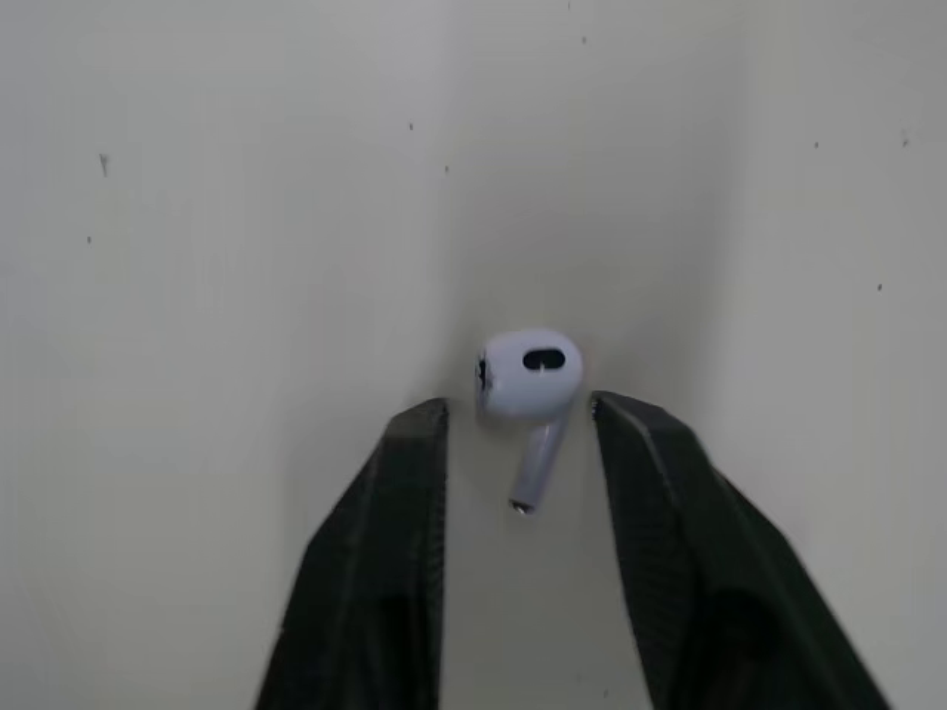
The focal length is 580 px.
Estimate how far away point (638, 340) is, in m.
0.10
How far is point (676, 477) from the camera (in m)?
0.07
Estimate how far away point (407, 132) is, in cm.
9.1
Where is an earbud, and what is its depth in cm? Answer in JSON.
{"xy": [527, 369], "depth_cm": 9.6}
